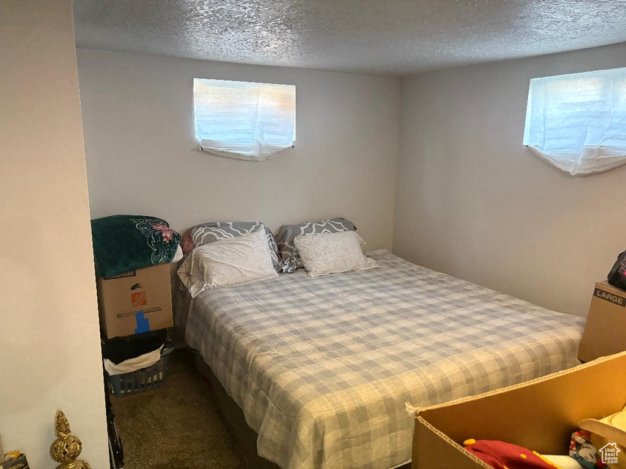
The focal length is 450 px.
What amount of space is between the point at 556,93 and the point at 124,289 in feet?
9.25

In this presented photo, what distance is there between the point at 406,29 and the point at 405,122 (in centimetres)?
195

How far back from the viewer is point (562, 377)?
3.63 ft

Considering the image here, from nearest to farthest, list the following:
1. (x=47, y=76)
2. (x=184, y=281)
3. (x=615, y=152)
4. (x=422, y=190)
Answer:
(x=47, y=76) → (x=615, y=152) → (x=184, y=281) → (x=422, y=190)

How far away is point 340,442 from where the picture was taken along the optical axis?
1.73 m

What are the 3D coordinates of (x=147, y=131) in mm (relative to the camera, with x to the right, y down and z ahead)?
(-1134, -704, 3107)

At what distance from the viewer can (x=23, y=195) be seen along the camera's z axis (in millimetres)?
1209

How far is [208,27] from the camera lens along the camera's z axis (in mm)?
2115

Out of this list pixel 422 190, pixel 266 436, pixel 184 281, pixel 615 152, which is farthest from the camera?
pixel 422 190

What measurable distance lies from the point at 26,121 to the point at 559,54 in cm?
282

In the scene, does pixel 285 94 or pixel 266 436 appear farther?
pixel 285 94

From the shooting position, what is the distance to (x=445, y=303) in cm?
283

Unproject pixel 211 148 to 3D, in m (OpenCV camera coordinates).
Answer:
(-0.74, -0.63, 3.29)

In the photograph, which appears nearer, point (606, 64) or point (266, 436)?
point (266, 436)

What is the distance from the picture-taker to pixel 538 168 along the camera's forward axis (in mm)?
2912

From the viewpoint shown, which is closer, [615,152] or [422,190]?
[615,152]

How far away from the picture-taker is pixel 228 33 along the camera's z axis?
2244 mm

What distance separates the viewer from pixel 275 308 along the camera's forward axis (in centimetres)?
270

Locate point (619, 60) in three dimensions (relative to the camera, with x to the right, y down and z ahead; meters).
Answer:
(1.65, -0.94, 2.46)

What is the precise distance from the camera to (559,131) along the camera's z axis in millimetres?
2768

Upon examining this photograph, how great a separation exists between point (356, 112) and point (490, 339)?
2.29m

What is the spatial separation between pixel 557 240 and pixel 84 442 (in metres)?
2.73

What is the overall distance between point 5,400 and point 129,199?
6.55 feet
